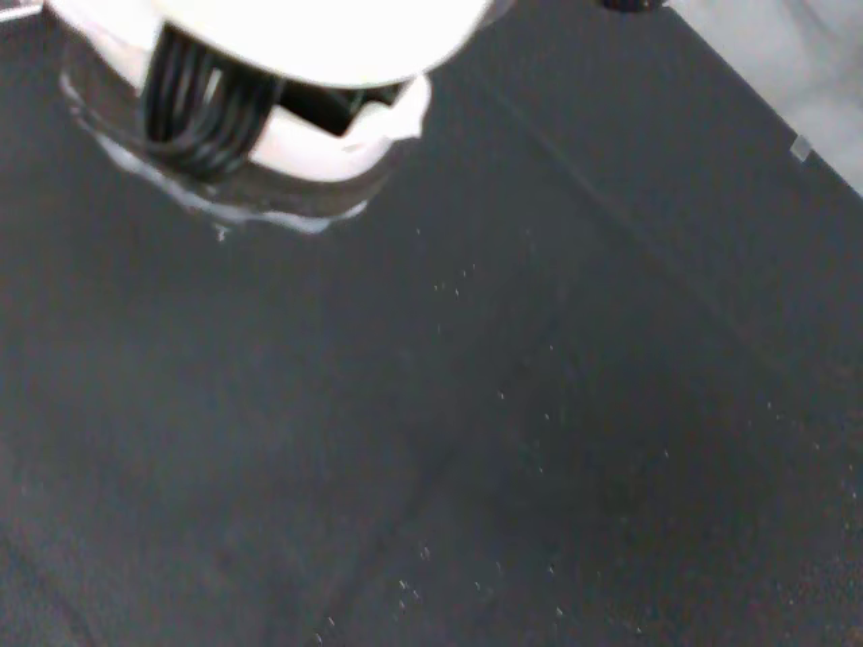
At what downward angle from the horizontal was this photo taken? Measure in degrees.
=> 47°
